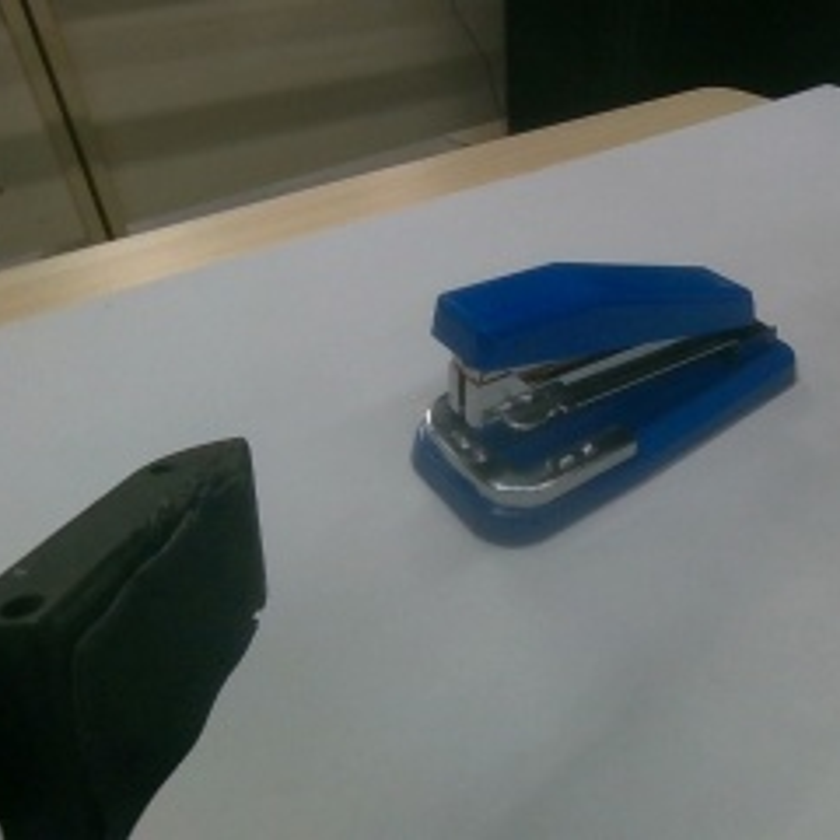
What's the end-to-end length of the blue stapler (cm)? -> 11.6 centimetres
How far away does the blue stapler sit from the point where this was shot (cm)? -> 22.9 centimetres
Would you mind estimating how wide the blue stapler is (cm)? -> 6.8 centimetres
